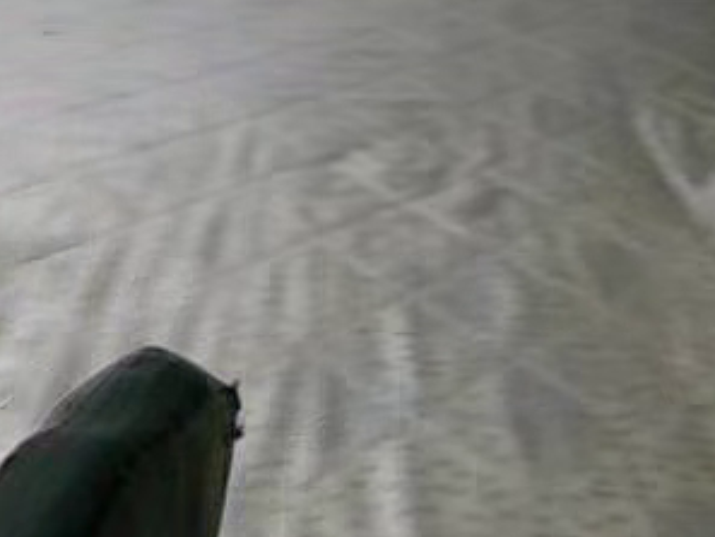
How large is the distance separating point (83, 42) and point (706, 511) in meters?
0.77

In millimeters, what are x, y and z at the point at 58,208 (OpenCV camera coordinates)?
(-223, -44, 787)

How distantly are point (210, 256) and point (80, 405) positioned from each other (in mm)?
662

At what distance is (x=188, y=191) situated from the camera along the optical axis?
81.6 cm

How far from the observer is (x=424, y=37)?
3.628 feet

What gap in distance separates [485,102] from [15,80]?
437 mm

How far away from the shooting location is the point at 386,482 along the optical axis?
0.56 meters

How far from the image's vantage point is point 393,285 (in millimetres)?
725

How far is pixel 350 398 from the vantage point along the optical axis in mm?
624

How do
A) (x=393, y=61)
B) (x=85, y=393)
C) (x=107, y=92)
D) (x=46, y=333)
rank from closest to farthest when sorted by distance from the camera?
(x=85, y=393), (x=46, y=333), (x=107, y=92), (x=393, y=61)

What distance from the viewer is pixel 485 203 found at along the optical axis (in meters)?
0.83

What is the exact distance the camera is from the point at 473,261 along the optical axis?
75.7 cm

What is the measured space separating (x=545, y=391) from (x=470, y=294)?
112mm

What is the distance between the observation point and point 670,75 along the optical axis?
41.86 inches

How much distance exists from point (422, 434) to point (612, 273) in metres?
0.25

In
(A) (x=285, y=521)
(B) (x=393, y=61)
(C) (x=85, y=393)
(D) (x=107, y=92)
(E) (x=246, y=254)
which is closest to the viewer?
(C) (x=85, y=393)

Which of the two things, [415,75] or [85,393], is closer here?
[85,393]

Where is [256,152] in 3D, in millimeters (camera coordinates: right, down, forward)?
(-83, -97, 874)

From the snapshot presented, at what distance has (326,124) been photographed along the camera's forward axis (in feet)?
3.04

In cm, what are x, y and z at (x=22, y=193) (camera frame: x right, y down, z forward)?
(-25.4, -5.5, 80.4)

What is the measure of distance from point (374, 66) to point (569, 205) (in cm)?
29.7

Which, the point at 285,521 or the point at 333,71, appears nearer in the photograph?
the point at 285,521

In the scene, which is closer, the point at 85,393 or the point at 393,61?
the point at 85,393
